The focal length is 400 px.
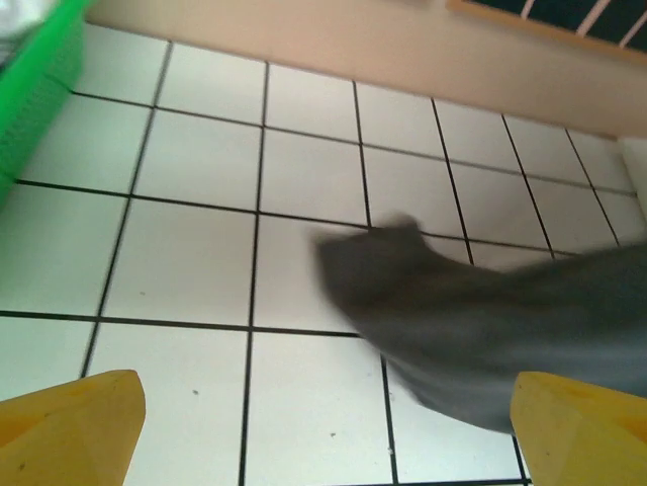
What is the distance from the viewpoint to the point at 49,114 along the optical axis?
0.31 metres

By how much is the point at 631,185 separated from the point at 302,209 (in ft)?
1.44

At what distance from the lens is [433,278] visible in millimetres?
326

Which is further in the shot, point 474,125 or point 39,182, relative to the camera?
point 474,125

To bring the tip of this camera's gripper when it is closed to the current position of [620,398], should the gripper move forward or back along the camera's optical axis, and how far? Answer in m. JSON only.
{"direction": "back", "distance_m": 0.018}

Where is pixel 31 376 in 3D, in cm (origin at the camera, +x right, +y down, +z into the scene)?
(-17.2, 7.7, 23.4)

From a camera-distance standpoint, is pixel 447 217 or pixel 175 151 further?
pixel 447 217

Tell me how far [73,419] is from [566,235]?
0.47 m

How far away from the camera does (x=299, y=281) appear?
1.024 feet

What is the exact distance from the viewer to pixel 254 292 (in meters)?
0.30

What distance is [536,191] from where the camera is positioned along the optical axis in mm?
445

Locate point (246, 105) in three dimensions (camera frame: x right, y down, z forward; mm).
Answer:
(-74, -137, 391)

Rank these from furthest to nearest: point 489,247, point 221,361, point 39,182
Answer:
point 489,247 → point 39,182 → point 221,361

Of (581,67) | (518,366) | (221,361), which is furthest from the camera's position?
(581,67)

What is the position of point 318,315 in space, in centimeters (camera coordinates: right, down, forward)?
(-0.2, 5.3, 30.3)

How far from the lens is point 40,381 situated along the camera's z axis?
0.23m

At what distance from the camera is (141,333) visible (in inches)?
10.33

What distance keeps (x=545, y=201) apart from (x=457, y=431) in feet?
0.93

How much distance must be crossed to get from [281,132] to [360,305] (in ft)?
0.61

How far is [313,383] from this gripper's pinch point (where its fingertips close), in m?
0.19

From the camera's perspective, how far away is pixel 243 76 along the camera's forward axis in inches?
16.15

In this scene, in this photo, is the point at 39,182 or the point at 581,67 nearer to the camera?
the point at 39,182

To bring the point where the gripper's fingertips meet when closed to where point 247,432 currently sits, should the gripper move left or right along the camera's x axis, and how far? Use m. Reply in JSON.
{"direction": "left", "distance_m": 0.048}

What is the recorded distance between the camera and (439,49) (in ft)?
1.40

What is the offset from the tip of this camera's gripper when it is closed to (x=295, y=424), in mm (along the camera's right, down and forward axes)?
(-18, 83, 166)

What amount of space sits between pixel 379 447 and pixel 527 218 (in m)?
0.29

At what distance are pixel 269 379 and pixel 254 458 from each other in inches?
1.90
